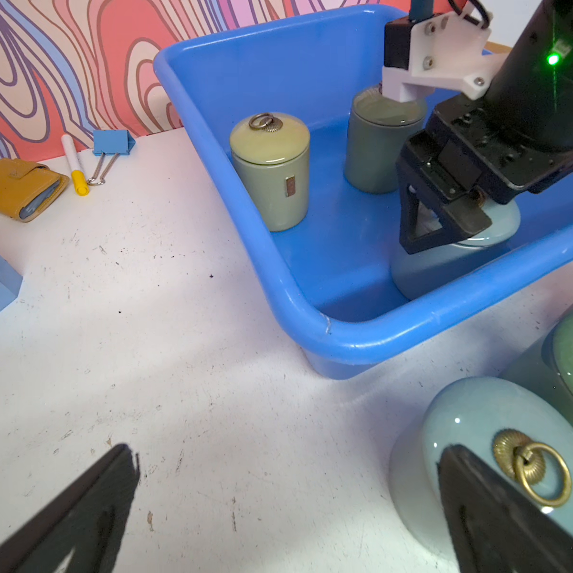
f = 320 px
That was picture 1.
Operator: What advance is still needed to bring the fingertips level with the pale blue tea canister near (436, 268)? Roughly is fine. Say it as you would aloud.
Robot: Six inches
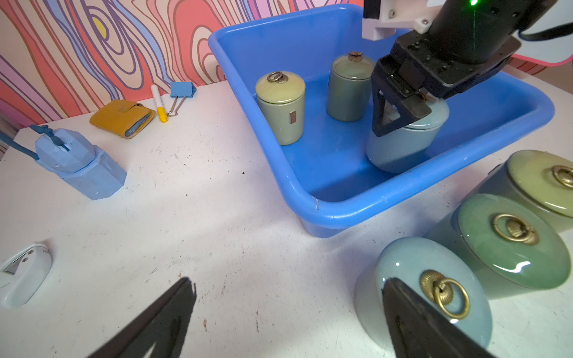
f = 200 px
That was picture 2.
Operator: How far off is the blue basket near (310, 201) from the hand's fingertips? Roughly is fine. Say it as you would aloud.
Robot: Three inches
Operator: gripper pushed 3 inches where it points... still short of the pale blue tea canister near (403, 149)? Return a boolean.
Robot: True
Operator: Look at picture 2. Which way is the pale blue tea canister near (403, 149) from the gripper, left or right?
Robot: Right
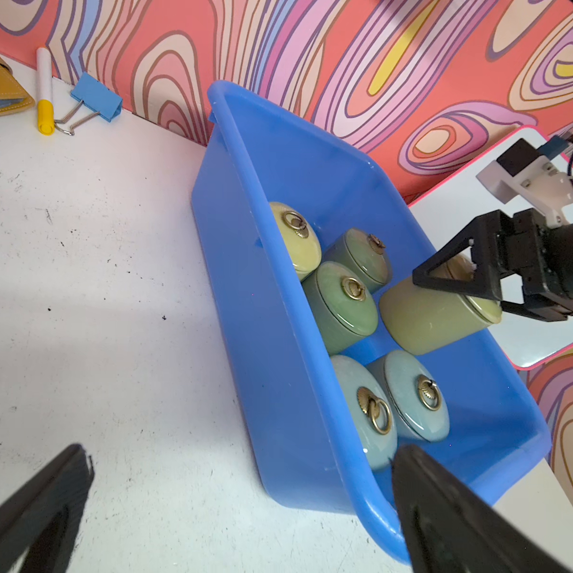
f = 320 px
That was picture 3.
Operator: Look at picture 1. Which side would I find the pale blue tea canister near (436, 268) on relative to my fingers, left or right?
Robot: Right
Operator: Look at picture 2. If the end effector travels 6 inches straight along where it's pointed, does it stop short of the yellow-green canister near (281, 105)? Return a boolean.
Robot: True
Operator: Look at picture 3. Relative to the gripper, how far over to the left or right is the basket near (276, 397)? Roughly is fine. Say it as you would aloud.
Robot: Right: one inch
